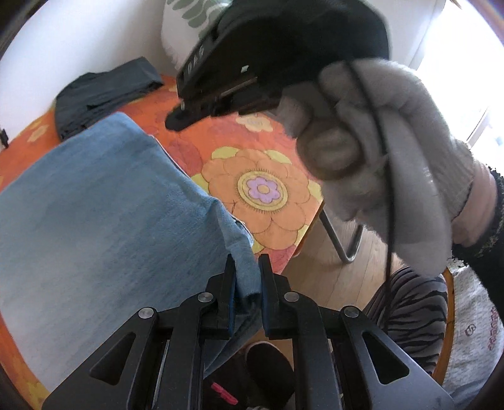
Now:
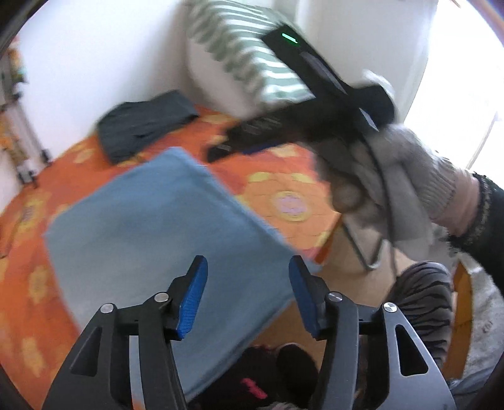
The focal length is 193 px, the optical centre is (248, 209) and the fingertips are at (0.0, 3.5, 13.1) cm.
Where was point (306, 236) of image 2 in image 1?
[281, 231]
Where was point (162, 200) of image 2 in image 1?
[94, 178]
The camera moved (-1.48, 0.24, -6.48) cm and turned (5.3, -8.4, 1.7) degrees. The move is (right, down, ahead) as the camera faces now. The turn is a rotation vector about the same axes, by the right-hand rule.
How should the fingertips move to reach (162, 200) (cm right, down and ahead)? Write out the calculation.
Match in image 1: (94, 178)
Lens distortion: too large to triangulate
Depth by eye ≈ 22.8 cm
Right of the camera ≈ -11.0 cm
Down from the camera ≈ -1.2 cm
Offset = (right, down, depth) - fingertips = (-11.0, -1.2, 22.8) - (0.0, 3.5, 13.1) = (-11.0, -4.7, 9.7) cm
Would the fingertips close on that exact spot? no
